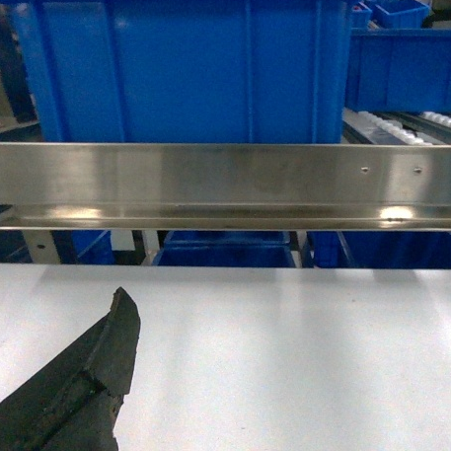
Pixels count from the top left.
<question>How would the gripper need to translate, in its own coordinates, for its tips to touch the large blue bin at pixel (185, 60)?
(A) right 95 mm; up 8 mm; forward 347 mm
(B) left 95 mm; up 8 mm; forward 347 mm</question>
<answer>B</answer>
